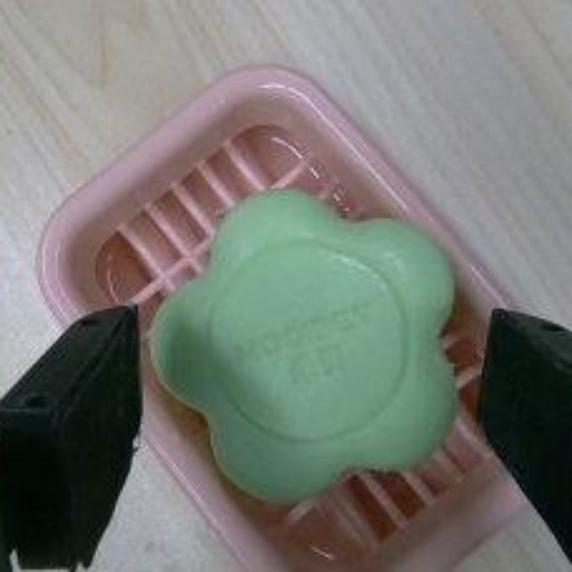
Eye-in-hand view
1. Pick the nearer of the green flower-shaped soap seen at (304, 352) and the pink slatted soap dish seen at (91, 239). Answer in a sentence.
Between the pink slatted soap dish seen at (91, 239) and the green flower-shaped soap seen at (304, 352), the nearer to the camera turns out to be the green flower-shaped soap.
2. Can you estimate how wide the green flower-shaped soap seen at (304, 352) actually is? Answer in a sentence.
The estimated width of the green flower-shaped soap seen at (304, 352) is 0.058m.
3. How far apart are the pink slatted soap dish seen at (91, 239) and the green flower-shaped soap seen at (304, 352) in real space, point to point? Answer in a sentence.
As the crow flies, the pink slatted soap dish seen at (91, 239) to the green flower-shaped soap seen at (304, 352) is 0.063m.
